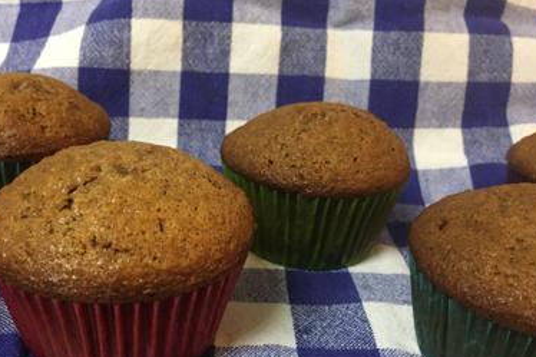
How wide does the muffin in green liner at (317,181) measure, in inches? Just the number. 2.5
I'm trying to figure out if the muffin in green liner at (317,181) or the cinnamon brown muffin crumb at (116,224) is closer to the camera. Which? cinnamon brown muffin crumb
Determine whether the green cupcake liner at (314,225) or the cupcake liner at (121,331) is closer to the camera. cupcake liner
